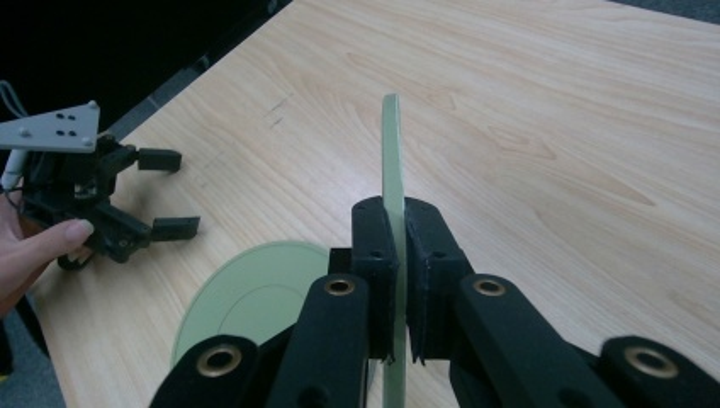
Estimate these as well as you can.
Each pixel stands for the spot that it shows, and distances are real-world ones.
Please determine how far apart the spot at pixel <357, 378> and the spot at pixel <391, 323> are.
0.031 m
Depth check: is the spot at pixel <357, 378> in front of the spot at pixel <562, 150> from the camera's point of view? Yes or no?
Yes
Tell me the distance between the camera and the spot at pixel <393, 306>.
0.080 m
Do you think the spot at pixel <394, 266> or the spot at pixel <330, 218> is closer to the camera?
The spot at pixel <394, 266>
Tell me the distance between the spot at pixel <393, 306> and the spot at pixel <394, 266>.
0.010 m
